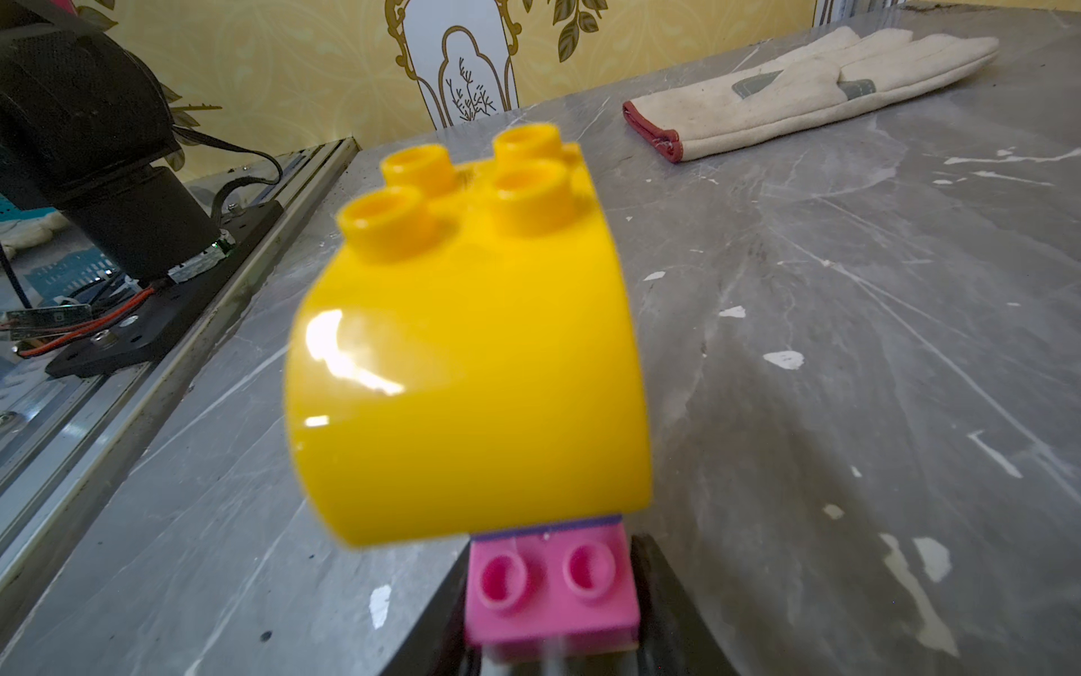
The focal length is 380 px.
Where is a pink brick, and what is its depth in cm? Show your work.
Pixel: (549, 595)
Edges: (466, 600), (633, 582)
Apparent size = √((633 - 466)² + (600 - 582)²) = 168 px
Real size ≈ 3.0 cm
Depth = focal length · real size / apparent size = 380 · 3.0 / 168 = 6.8 cm
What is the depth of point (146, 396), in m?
0.198
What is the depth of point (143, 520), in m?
0.145
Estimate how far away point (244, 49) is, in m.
0.440
